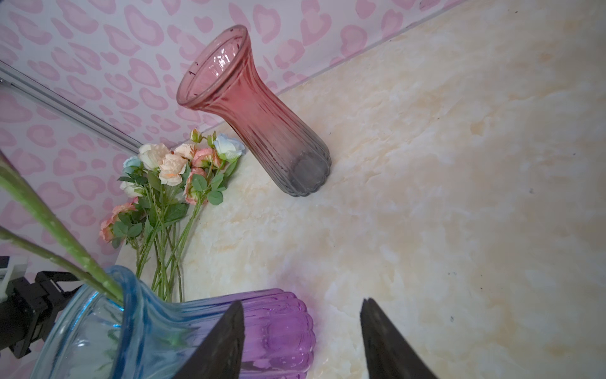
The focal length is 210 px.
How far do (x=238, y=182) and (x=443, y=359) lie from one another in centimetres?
42.0

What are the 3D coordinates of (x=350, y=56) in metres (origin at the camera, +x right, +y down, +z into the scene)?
(0.106, -0.269, 0.456)

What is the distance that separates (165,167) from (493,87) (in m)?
0.593

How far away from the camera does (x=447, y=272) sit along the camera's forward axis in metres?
0.227

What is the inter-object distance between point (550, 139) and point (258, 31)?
0.497 metres

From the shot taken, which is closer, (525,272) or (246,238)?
(525,272)

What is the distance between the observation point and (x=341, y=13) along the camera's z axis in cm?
41.4

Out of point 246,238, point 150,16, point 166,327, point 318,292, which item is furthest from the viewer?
point 150,16

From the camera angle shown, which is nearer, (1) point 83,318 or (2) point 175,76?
(1) point 83,318

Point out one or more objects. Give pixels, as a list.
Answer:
- empty red-to-grey glass vase (256,114)

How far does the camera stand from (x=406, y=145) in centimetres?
30.7

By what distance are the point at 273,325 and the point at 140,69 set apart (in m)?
0.640

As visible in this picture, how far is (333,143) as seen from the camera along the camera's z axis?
37.9cm

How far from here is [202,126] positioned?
685mm

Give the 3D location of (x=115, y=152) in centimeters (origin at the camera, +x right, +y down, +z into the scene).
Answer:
(-63.6, -12.2, 72.8)

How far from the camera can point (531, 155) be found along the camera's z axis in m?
0.231

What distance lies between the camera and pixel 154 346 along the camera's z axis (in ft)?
0.395

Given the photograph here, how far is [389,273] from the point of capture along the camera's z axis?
0.253 metres
